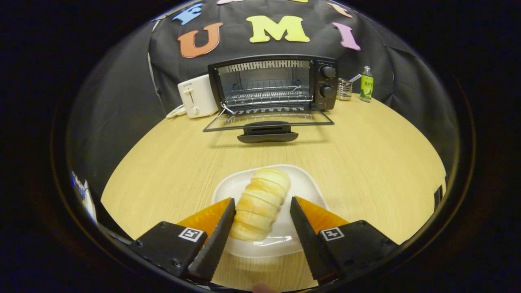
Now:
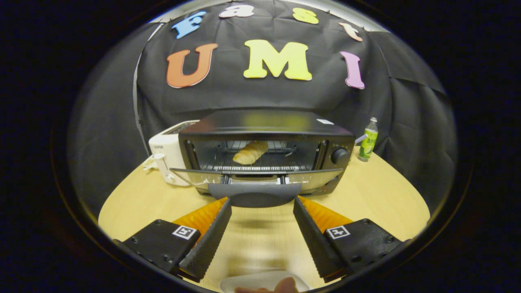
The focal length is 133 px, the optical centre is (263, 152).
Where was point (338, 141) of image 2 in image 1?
[323, 61]
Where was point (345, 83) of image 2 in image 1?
[341, 44]
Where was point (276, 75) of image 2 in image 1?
[277, 39]
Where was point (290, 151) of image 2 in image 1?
[294, 87]
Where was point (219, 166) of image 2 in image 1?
[236, 96]
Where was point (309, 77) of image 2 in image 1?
[307, 39]
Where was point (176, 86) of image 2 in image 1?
[190, 56]
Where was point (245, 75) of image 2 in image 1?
[251, 40]
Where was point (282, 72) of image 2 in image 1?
[282, 36]
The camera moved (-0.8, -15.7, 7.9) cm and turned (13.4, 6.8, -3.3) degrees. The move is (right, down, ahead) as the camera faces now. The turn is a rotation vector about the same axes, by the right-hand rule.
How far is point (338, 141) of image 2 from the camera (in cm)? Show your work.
In image 1: (323, 61)
Lens distortion: too large to triangulate
Estimated depth ≈ 20.3 cm
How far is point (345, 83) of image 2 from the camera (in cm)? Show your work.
In image 1: (341, 44)
Lens distortion: too large to triangulate
Estimated depth ≈ 54.1 cm
